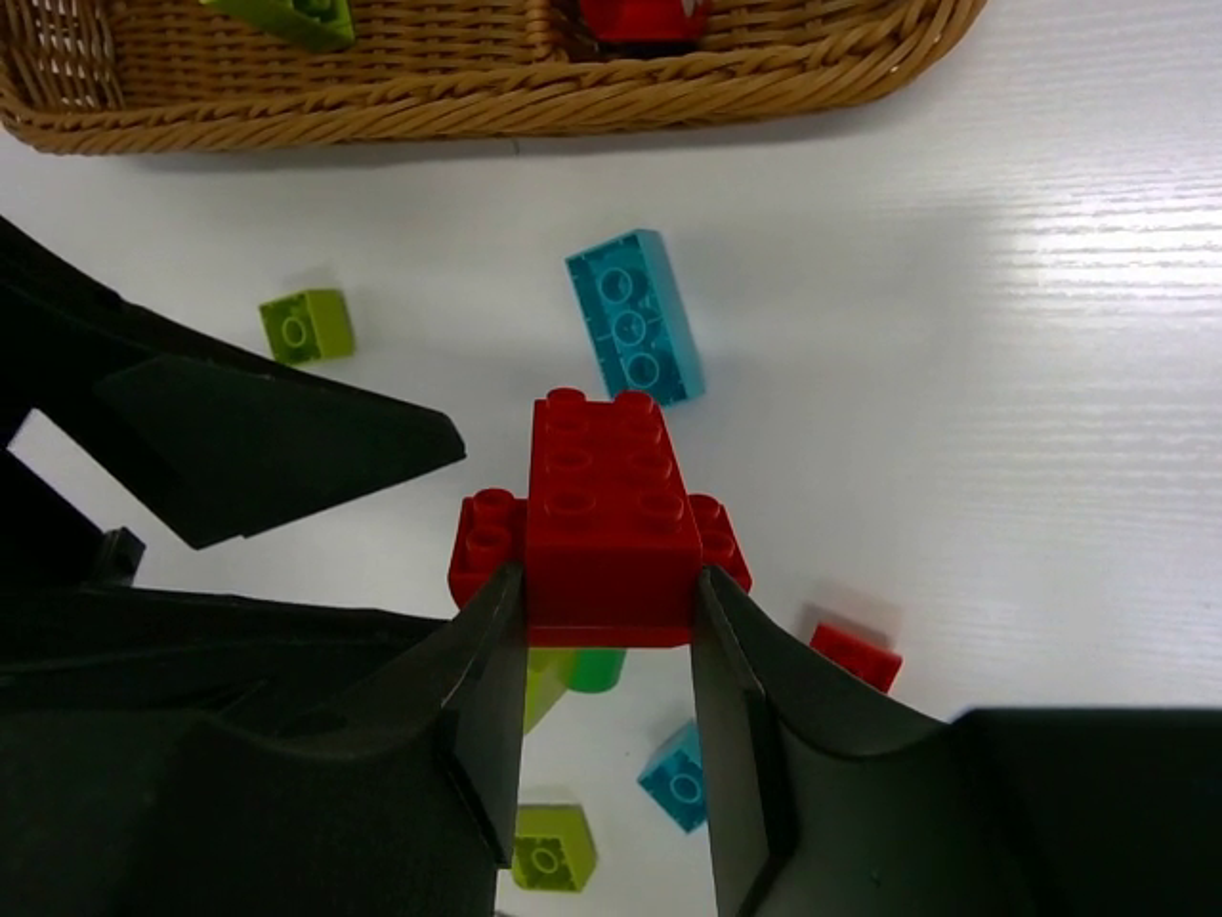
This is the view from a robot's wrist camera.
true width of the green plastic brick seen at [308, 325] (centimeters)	4
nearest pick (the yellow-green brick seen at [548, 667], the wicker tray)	yellow-green brick
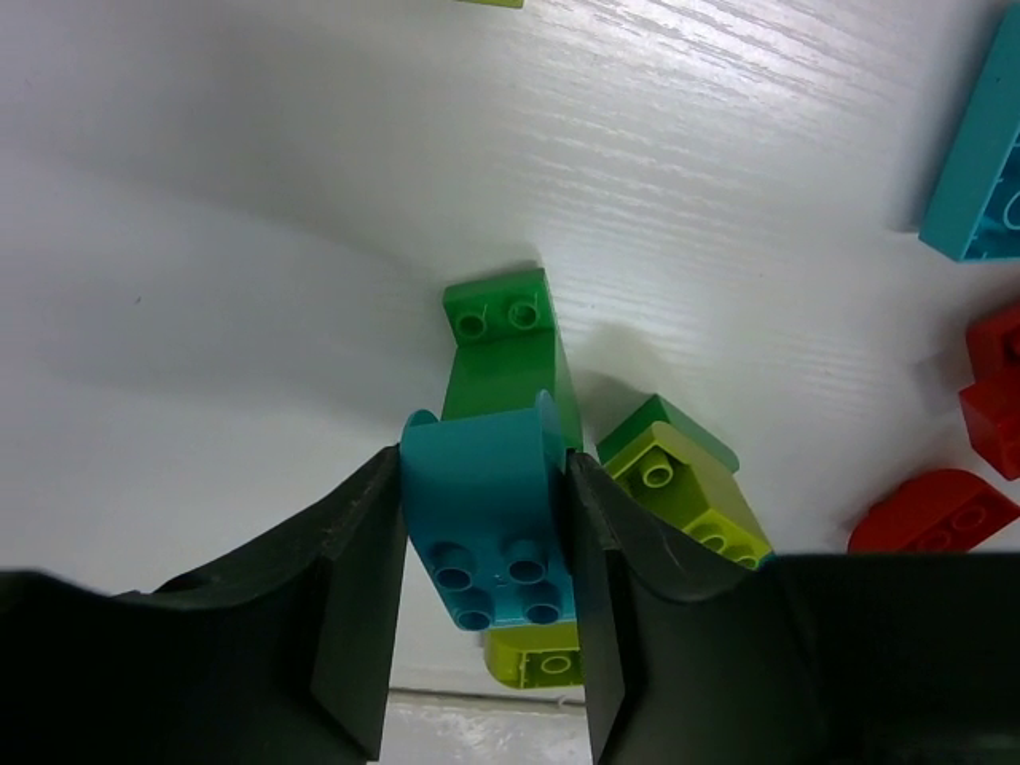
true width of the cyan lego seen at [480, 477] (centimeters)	3
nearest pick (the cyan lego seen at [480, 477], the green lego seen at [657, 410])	cyan lego
